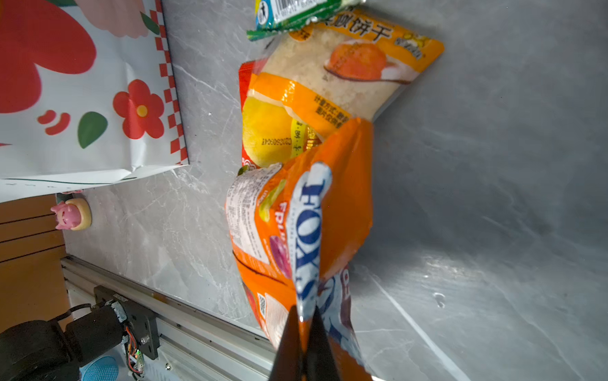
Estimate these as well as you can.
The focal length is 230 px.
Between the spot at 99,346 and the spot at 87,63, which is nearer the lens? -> The spot at 87,63
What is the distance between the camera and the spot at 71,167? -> Around 16.6 cm
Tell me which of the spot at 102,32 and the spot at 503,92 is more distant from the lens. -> The spot at 102,32
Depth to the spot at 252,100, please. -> Around 16.3 cm
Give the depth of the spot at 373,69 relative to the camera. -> Around 11.4 cm
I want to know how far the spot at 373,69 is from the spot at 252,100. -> Around 8.6 cm
